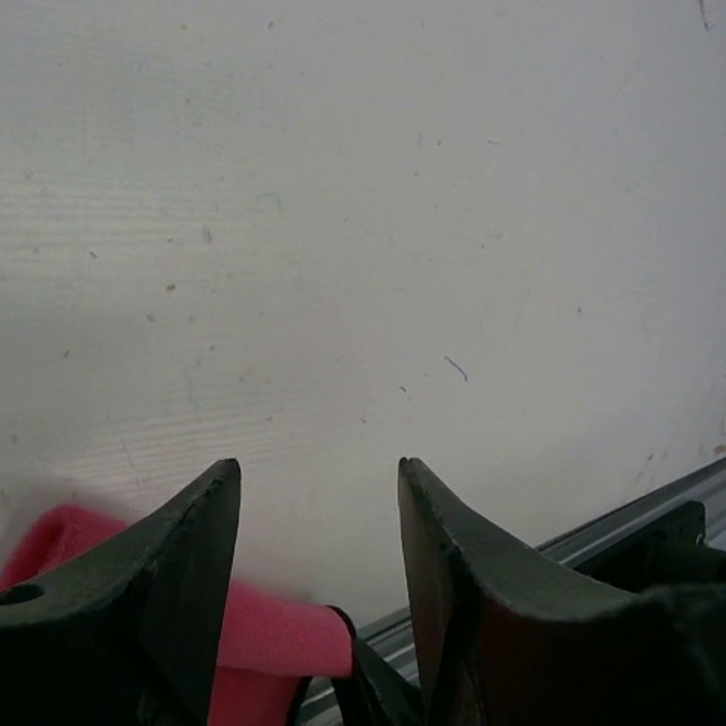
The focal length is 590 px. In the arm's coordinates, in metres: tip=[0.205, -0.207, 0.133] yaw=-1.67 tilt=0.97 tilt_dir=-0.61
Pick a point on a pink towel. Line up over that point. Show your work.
Pink towel: pixel (277, 642)
Where the gripper would land: (158, 416)
Offset right in the picture ~ 0.033 m
Offset up in the picture ~ -0.089 m
Picture right, in the arm's axes = (cos(yaw), sin(yaw)) = (cos(-1.67), sin(-1.67)) = (-0.099, -0.995)
Picture up, in the arm's axes = (-sin(yaw), cos(yaw)) = (0.995, -0.099)
Move = offset right * picture right + offset up * picture up = 0.033 * (-0.099, -0.995) + (-0.089) * (0.995, -0.099) = (-0.092, -0.024) m
Goal = tip + move = (0.205, -0.207) + (-0.092, -0.024) = (0.113, -0.231) m
Length of the move = sqrt((-0.092)**2 + (-0.024)**2) = 0.095 m
Lined up already (within 0.02 m)? 0.095 >= 0.02, so no
